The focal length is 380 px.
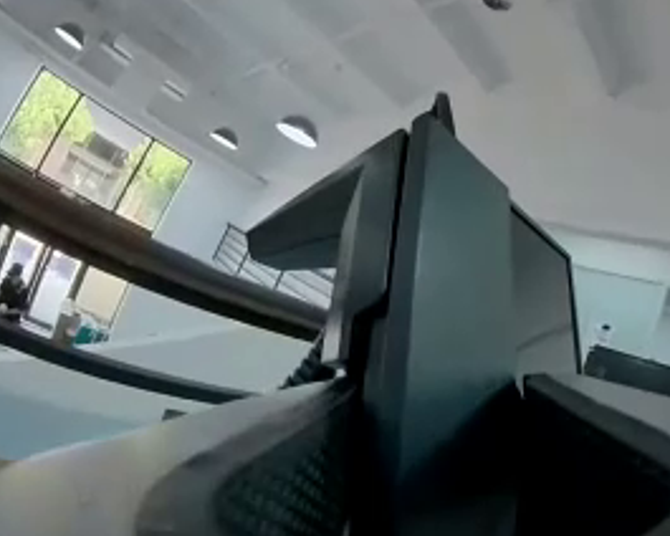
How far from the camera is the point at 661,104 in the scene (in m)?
2.29

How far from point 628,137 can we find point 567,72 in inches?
37.37

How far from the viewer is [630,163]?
245.8 centimetres

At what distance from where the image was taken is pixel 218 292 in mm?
710

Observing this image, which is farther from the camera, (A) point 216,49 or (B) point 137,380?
(A) point 216,49

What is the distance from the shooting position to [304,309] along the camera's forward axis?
830 millimetres

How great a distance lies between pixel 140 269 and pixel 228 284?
0.513 ft

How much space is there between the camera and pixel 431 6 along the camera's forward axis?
290.5 cm

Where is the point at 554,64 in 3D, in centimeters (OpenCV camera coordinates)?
(206.4, -195.2, 291.7)

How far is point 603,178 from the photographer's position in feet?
8.67

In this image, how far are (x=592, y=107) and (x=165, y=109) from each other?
6396 millimetres

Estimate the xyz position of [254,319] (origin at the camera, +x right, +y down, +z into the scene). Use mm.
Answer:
(-158, 101, 774)

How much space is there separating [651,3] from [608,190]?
1.56 meters

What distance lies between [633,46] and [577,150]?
106.4 cm

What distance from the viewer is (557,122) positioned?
3.10m

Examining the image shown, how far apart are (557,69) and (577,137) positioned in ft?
2.50

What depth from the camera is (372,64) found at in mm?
4389

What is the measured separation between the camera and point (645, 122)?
7.818ft

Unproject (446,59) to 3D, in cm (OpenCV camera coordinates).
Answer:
(116.5, -232.5, 371.6)
